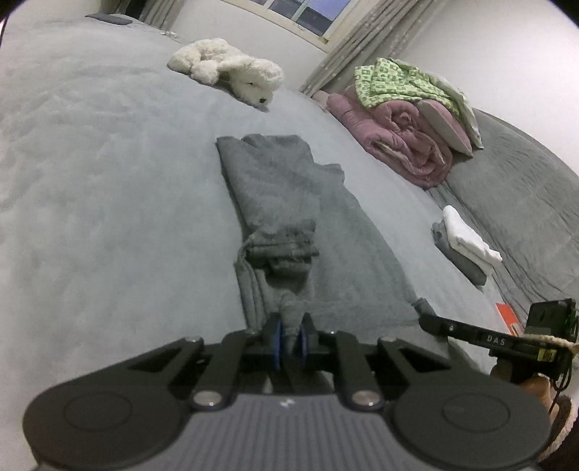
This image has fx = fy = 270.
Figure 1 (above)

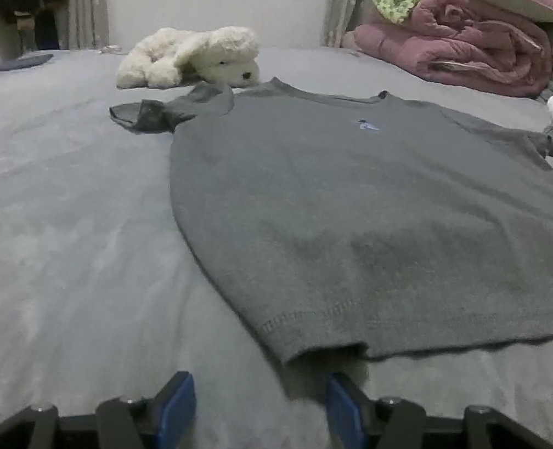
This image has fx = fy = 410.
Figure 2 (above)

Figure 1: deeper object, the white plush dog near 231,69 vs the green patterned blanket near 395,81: the green patterned blanket
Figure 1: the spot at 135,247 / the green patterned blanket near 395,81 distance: 52 inches
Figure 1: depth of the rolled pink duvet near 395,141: 40 inches
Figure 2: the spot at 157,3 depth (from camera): 93 inches
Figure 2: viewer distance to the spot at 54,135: 17 inches
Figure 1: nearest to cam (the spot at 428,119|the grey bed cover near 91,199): the grey bed cover near 91,199
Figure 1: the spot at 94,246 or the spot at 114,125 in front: the spot at 94,246
